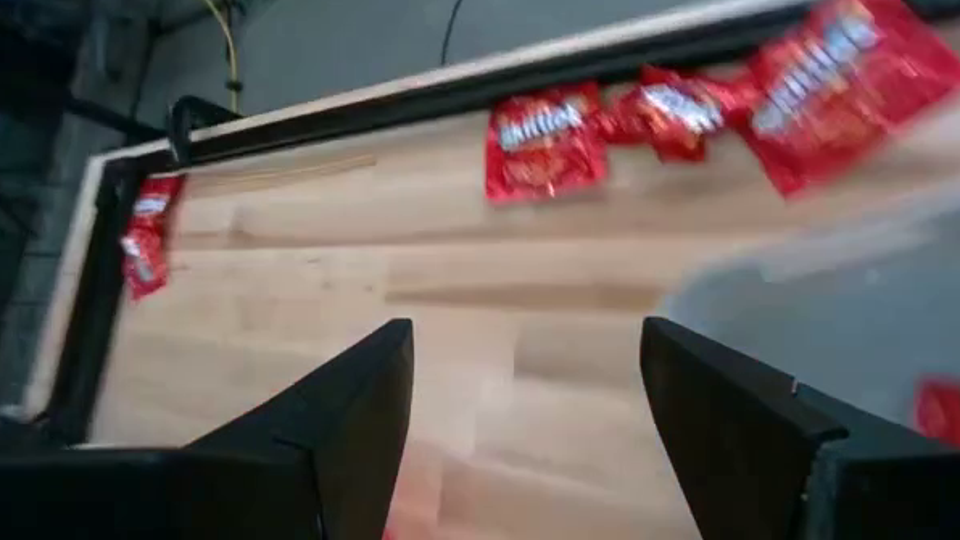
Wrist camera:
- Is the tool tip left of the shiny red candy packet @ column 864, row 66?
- Yes
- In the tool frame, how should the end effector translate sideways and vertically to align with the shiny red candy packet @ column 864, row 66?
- 16.0 centimeters to the right / 5.1 centimeters up
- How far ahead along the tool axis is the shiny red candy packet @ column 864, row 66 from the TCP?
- 15.2 centimeters
